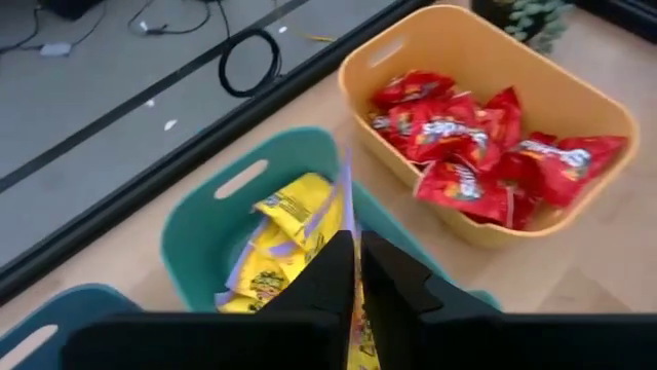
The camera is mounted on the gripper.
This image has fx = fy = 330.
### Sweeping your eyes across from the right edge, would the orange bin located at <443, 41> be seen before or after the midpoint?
Before.

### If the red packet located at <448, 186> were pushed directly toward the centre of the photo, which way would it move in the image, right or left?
Left.

